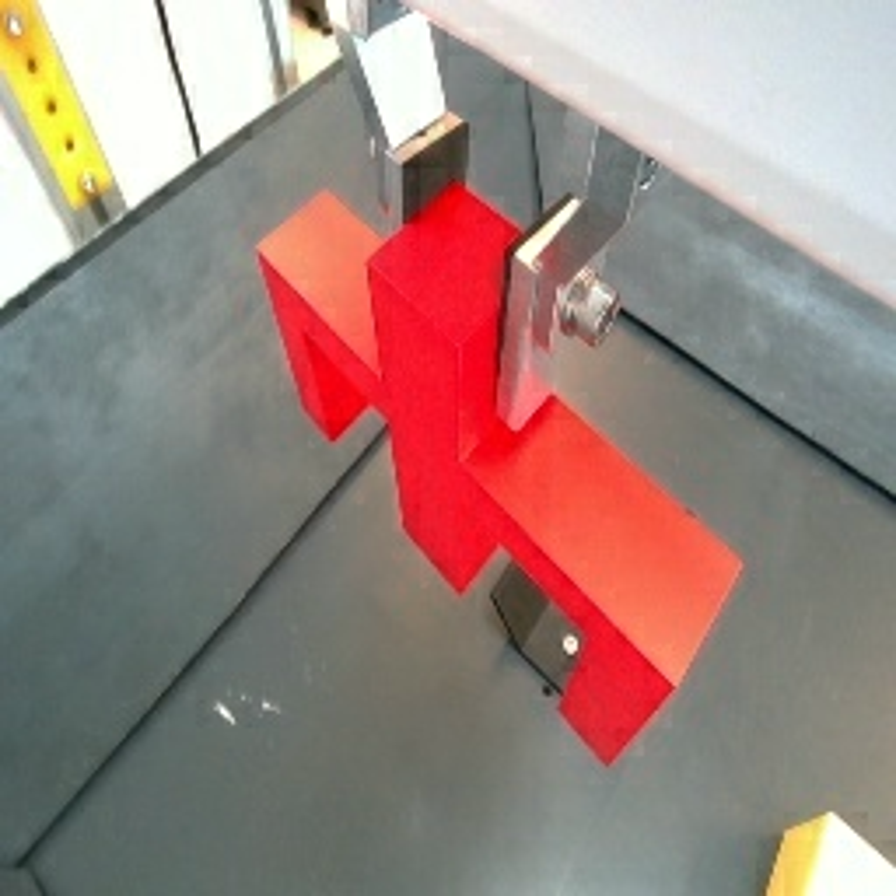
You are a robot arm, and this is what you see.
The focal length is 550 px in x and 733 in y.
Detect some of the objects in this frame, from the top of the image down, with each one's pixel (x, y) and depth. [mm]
- yellow block: [33, 68]; 361 mm
- black metal bracket: [537, 628]; 387 mm

